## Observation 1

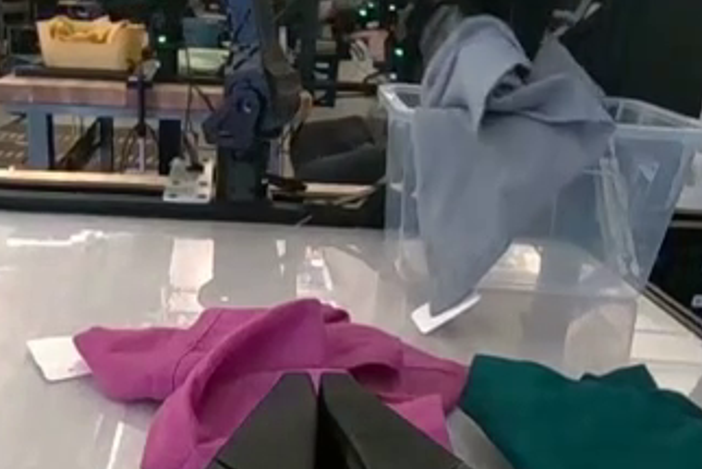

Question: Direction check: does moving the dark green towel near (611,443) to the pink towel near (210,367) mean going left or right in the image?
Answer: Left.

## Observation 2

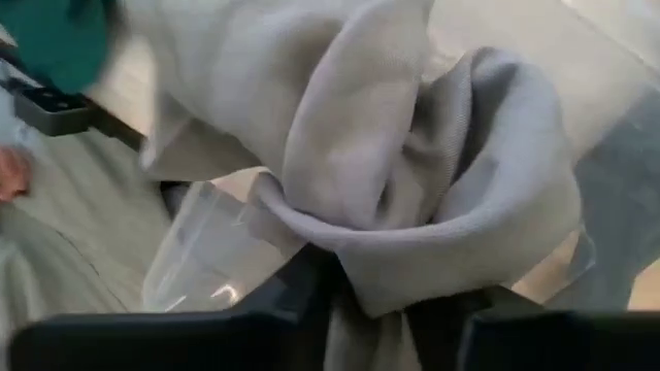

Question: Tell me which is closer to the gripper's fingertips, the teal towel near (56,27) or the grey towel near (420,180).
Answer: The grey towel.

